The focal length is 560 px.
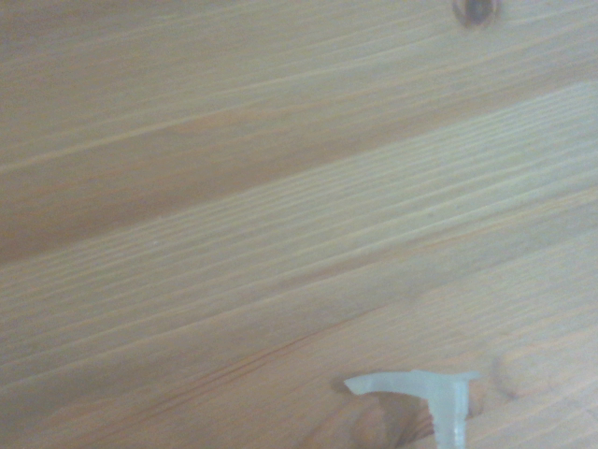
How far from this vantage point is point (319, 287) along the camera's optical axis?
210mm

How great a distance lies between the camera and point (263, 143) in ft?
0.74

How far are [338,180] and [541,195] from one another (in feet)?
0.27

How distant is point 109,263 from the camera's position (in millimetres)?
208

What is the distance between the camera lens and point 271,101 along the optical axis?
0.23 meters

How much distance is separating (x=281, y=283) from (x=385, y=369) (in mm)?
48

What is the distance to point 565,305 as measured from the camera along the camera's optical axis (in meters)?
0.22

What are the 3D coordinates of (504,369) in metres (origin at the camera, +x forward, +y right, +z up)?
(0.208, 0.076, -0.050)

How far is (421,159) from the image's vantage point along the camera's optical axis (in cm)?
22.9

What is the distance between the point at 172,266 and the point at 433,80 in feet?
0.44

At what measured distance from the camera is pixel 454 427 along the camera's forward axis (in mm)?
201

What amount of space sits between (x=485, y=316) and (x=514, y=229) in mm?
38

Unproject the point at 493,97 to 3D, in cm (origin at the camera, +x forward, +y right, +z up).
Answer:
(24.1, 8.4, 5.7)

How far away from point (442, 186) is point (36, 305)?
15.8 centimetres

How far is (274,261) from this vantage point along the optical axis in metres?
0.21

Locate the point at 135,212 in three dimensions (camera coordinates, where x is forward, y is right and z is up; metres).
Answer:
(0.214, -0.061, 0.007)

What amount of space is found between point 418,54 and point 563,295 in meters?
0.12

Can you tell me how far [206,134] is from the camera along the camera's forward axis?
8.87 inches
